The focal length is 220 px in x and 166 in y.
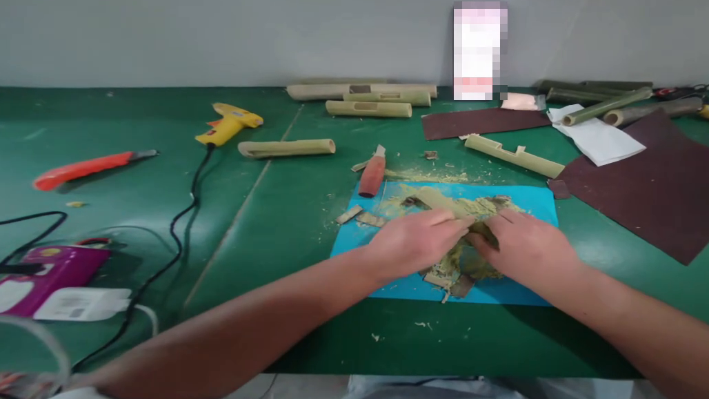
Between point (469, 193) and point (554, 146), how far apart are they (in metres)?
0.198

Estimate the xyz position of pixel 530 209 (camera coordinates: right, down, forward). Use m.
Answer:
(0.230, 0.016, 0.240)

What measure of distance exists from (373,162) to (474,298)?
0.943ft

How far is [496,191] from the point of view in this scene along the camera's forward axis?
10.70 inches

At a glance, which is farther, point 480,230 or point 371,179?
point 371,179

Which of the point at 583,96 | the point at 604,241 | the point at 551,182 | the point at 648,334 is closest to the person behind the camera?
the point at 648,334

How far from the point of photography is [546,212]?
0.228 m

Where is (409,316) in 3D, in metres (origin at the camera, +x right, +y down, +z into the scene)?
(0.055, 0.173, 0.232)

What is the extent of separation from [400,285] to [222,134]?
1.509 ft

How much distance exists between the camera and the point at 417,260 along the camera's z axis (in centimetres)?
20.6

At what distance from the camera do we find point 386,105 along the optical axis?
1.383ft

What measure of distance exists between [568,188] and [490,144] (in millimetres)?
151

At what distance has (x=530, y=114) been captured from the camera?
33.5cm

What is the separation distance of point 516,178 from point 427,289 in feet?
0.807

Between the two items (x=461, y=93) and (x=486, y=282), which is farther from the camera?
(x=461, y=93)

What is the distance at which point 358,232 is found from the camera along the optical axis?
0.323 meters

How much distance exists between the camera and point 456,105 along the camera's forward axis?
408mm

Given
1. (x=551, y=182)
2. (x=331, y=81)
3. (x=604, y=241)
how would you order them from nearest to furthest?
1. (x=604, y=241)
2. (x=551, y=182)
3. (x=331, y=81)

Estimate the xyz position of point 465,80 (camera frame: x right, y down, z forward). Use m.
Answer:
(0.204, -0.312, 0.400)

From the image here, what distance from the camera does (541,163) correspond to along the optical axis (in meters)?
0.252

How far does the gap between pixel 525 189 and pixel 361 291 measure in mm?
273

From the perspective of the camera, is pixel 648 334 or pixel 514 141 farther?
pixel 514 141

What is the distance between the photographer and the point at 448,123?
387mm
